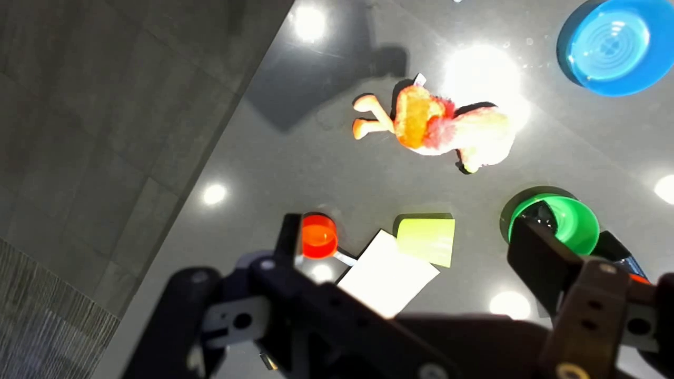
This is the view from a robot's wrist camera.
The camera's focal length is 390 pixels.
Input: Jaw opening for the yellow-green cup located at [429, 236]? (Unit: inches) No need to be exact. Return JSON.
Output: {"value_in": 3}
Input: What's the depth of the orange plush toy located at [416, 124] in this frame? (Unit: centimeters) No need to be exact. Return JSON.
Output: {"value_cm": 53}
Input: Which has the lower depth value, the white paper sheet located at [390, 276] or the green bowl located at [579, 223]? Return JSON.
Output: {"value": "green bowl"}
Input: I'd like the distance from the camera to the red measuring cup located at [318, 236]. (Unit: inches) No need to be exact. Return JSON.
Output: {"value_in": 27}
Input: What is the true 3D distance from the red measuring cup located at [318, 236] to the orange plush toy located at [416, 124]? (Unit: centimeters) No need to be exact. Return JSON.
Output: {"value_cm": 27}
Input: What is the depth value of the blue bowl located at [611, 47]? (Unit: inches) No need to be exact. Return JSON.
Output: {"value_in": 20}
